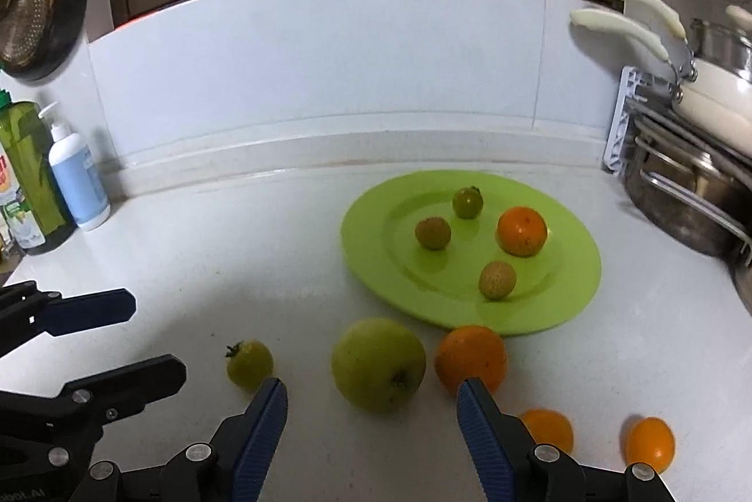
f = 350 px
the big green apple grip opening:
0.05 meters
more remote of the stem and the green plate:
the green plate
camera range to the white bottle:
0.32 meters
